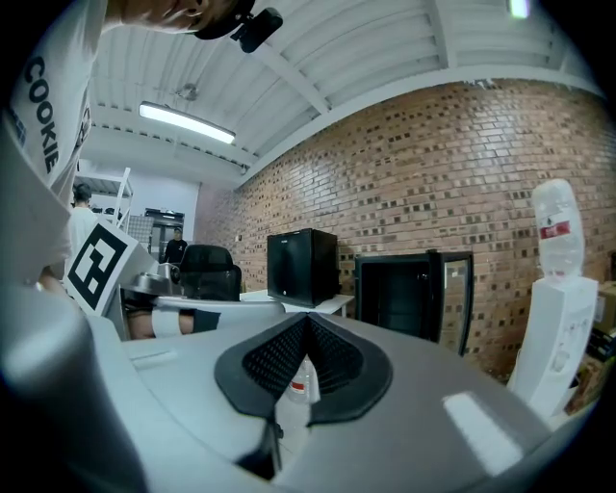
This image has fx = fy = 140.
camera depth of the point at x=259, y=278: 1.8 m
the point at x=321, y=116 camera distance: 1.3 m
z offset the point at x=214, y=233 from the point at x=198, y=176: 1.3 m
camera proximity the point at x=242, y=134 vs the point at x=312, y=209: the point at x=312, y=209
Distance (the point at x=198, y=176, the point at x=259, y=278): 2.1 m
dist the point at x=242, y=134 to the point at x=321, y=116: 1.2 m
